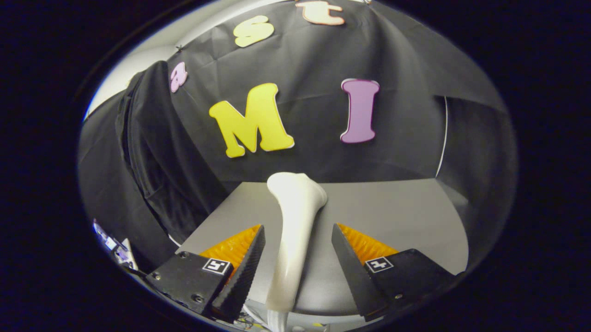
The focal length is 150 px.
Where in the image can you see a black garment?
[147,152]

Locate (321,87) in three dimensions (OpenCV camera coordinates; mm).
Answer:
(79, -343, 454)

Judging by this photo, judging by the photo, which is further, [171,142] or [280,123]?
[280,123]

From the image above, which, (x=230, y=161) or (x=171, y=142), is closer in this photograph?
(x=171, y=142)

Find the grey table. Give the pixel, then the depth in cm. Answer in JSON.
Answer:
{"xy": [397, 216], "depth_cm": 21.2}

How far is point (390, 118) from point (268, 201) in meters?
0.559

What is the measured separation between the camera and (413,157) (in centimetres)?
50.5

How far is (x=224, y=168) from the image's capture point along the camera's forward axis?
2.323ft

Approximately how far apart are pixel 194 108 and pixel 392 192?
848mm

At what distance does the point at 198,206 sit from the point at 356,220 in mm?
340

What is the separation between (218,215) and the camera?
1.008 ft

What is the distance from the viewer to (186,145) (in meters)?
0.250

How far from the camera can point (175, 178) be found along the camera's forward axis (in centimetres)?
23.8

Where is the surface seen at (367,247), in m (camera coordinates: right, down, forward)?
(0.053, 0.066, 0.093)

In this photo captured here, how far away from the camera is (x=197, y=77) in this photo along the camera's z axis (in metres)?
0.445

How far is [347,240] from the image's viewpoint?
10.5 centimetres

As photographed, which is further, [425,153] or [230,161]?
[230,161]

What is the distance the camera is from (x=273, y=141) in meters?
0.581

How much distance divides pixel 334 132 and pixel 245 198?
16.57 inches

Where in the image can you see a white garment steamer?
(295, 226)
